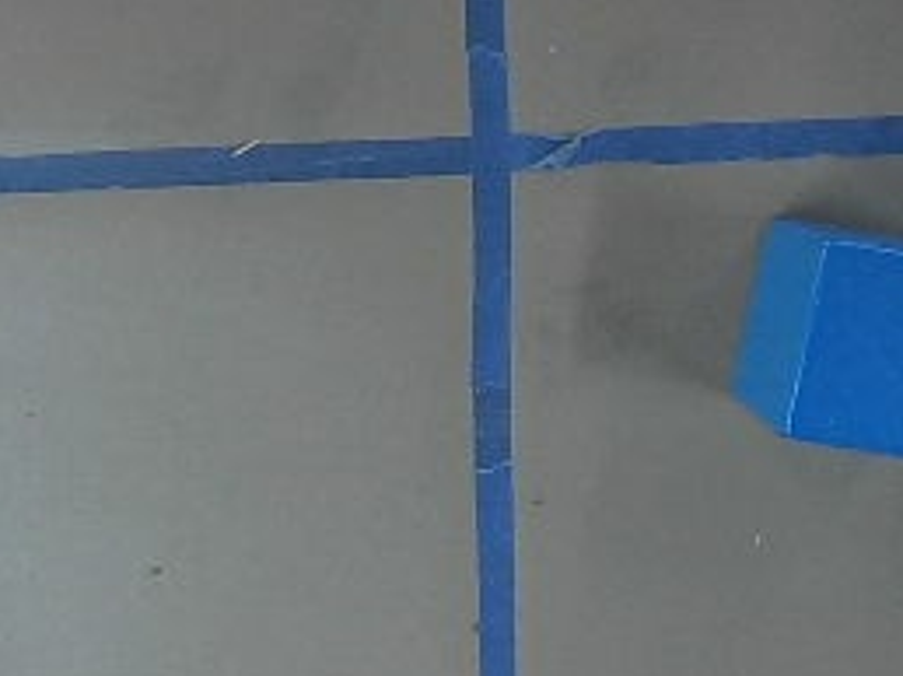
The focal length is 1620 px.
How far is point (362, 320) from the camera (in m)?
0.43
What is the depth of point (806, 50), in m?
0.42
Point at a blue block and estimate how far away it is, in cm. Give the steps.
Location: (873, 348)
Endpoints: (854, 447), (898, 241)
Size in the image = sqrt((898 - 854)^2 + (447 - 241)^2) = 211 px
True size ≈ 5.0 cm
Depth = focal length * true size / size in the image = 1620 * 5.0 / 211 = 38.4 cm
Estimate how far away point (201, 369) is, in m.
0.43
